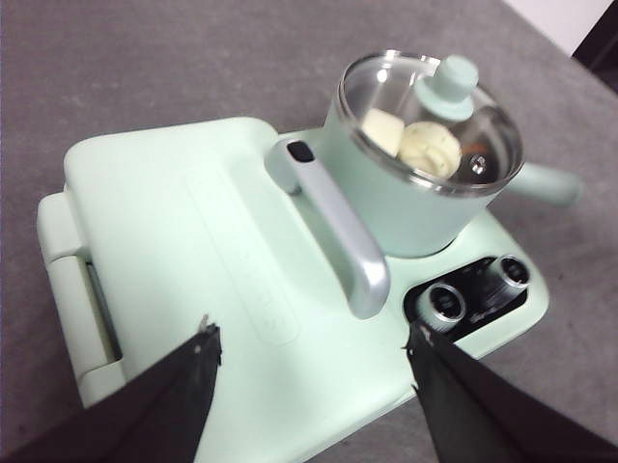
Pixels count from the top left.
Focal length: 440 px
How much more forward travel do the fingers need to be level with the green knob? Roughly is fine. Roughly 23 cm ahead of the tips.
Would you say the green knob is left or right of the gripper? right
camera image wise should i go up or down to be aiming at the green knob Up, in the image.
